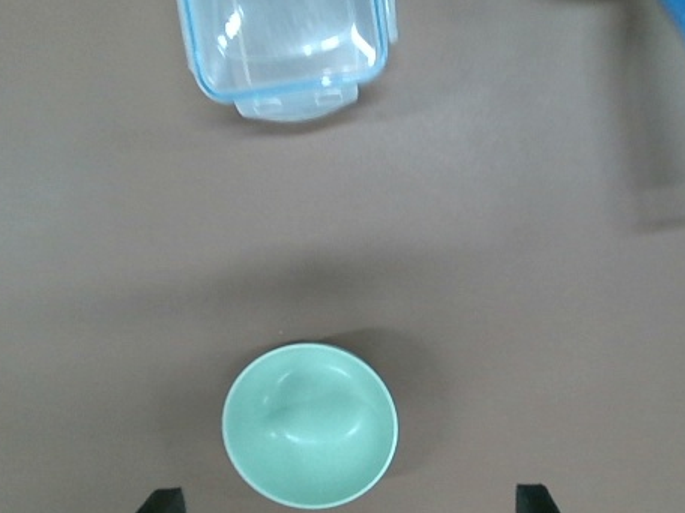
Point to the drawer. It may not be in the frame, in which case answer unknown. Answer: unknown
